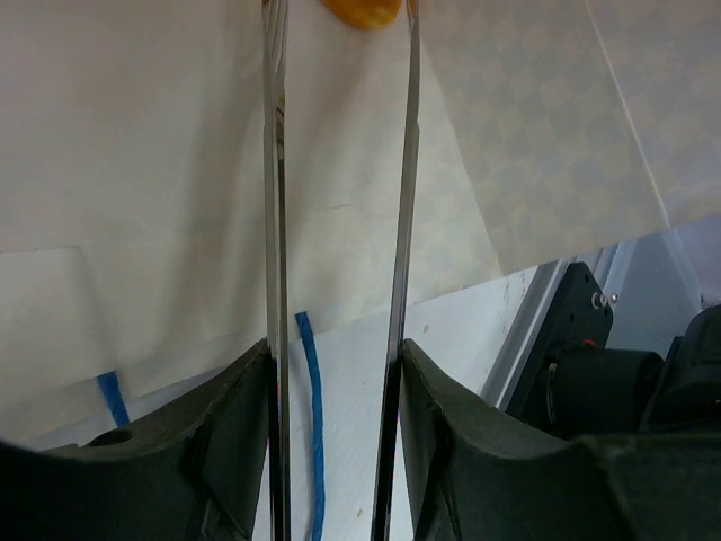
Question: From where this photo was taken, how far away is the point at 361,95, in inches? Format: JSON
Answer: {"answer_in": 9.1}

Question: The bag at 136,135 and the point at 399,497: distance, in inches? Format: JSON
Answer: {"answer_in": 8.1}

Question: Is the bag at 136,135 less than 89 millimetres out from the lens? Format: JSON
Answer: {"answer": false}

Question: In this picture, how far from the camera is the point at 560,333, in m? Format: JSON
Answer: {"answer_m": 0.311}

